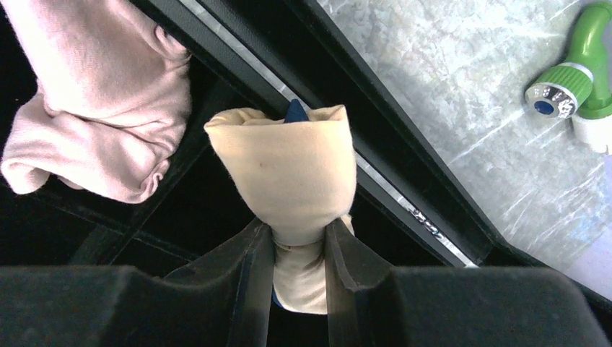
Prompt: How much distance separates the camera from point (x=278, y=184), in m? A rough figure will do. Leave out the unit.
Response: 0.11

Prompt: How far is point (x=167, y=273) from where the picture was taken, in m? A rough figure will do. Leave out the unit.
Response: 0.20

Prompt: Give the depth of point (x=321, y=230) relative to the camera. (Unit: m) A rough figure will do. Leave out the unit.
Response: 0.12

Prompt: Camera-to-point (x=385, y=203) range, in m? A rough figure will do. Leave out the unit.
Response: 0.15

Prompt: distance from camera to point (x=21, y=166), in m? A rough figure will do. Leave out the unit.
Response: 0.10

